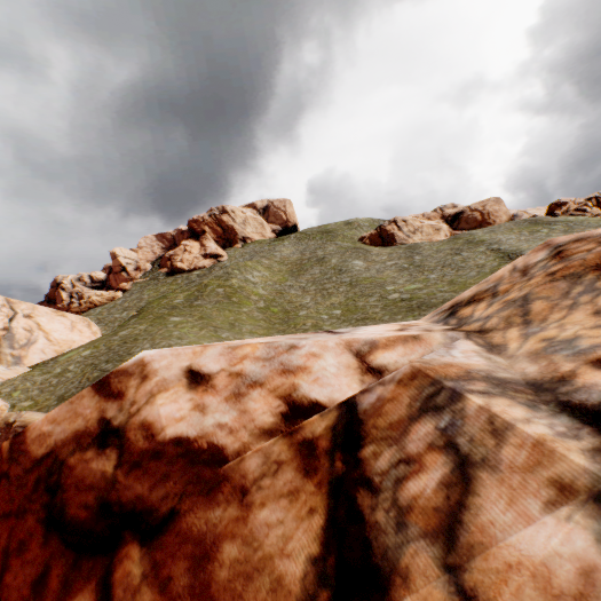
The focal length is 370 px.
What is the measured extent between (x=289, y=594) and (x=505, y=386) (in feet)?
8.65

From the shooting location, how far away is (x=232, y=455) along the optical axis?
4.00m

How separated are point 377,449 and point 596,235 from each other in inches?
198

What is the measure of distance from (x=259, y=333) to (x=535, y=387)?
28.2m

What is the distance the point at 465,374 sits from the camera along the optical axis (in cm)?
352

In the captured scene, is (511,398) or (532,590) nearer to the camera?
(532,590)

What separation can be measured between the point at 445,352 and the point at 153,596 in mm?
3751

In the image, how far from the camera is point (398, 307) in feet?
103

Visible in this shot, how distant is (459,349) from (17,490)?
216 inches

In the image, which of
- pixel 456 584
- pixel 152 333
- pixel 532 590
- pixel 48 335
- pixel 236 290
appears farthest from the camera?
pixel 236 290

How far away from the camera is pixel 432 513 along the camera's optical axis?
2.72 m

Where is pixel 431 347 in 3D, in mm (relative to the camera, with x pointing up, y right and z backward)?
(-634, 1738, -4771)

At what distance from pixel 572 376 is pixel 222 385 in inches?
148

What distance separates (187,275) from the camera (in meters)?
73.1

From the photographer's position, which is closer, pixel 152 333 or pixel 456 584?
pixel 456 584

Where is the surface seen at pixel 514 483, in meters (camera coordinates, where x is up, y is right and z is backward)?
(-1.34, 1.57, -2.56)

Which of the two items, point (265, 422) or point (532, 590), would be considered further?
point (265, 422)

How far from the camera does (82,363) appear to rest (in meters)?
26.1

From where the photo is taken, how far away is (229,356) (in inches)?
191

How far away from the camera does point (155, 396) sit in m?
4.54

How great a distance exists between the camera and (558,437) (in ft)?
8.75

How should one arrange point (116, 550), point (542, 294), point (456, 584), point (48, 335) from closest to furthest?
point (456, 584)
point (116, 550)
point (542, 294)
point (48, 335)

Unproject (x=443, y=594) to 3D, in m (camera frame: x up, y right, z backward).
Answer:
(-1.98, 0.96, -2.34)
